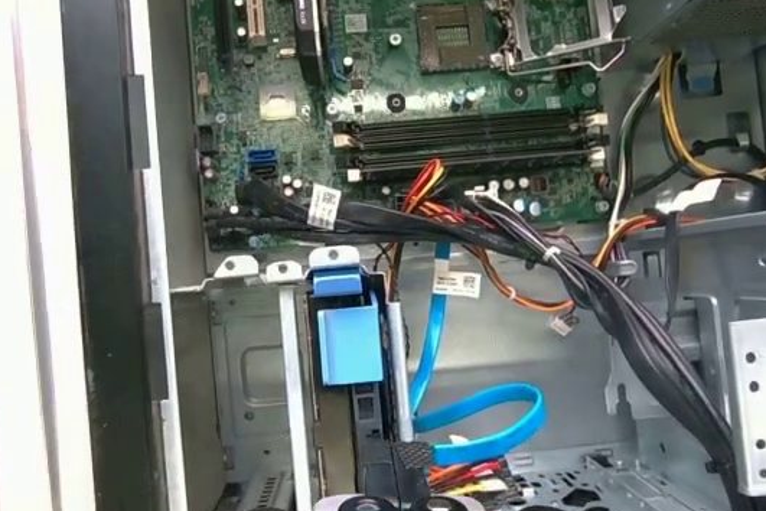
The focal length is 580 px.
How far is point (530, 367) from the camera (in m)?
0.357
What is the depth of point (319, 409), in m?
0.203
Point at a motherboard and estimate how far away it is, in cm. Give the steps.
Location: (351, 26)
Edge pixels: (194, 59), (573, 59)
Apparent span = 573 − 194 = 379 px
Physical span ≈ 22.8 cm
Depth = focal length × physical span / apparent span = 580 × 22.8 / 379 = 34.9 cm
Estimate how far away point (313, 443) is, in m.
0.203
